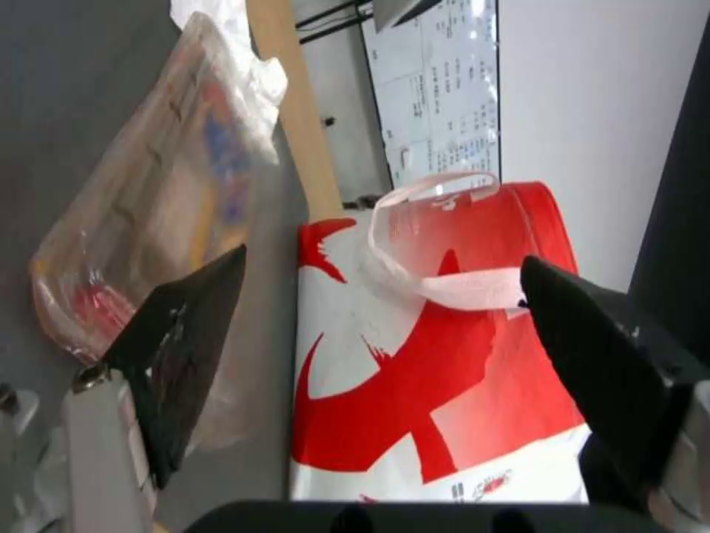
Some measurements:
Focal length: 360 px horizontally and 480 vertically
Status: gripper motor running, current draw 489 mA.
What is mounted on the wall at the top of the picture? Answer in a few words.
A whiteboard with writing

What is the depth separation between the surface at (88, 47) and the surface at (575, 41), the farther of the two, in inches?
91.7 inches

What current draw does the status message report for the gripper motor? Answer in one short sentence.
The gripper motor is drawing 489 mA.

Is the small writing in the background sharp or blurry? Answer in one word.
Blurry

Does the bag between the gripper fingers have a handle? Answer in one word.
Yes

